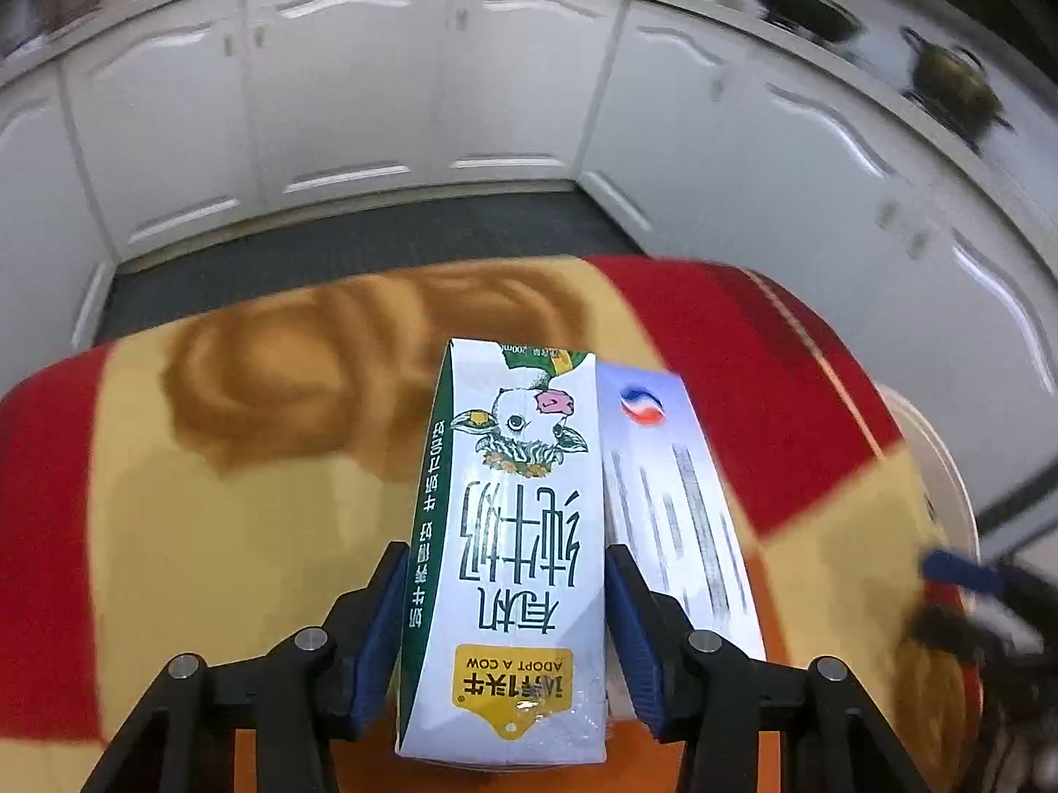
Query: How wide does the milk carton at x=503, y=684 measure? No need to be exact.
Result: 5 centimeters
